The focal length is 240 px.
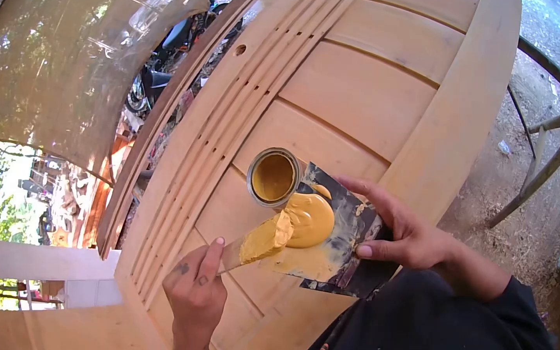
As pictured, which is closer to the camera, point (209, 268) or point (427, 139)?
point (209, 268)

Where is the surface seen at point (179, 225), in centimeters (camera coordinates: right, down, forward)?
(-31.0, 15.2, 68.6)

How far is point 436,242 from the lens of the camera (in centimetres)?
20.1

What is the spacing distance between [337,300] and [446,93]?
480mm

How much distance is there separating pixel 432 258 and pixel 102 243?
1.40 metres

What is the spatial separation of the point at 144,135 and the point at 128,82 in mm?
1592

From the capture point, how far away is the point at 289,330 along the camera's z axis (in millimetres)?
445

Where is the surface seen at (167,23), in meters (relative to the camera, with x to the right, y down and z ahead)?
(-1.098, -1.620, 1.918)

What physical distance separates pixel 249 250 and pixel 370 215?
0.13 metres

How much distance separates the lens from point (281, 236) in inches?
7.89

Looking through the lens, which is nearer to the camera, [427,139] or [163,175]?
[427,139]

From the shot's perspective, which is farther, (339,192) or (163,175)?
(163,175)

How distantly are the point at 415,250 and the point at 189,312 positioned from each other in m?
0.25

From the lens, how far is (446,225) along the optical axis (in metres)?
1.04

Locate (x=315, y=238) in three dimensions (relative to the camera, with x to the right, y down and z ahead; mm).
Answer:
(35, 60, 223)

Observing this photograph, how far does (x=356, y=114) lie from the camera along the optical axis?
501mm

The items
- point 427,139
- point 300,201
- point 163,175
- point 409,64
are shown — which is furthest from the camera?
point 163,175

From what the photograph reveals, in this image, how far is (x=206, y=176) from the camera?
0.67m

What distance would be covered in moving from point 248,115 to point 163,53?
3261 mm

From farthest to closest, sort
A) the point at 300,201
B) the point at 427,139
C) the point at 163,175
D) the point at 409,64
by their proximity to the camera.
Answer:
the point at 163,175, the point at 409,64, the point at 427,139, the point at 300,201

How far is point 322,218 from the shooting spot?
0.22 metres

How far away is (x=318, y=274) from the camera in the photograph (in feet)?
0.77

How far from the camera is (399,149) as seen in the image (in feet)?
1.43
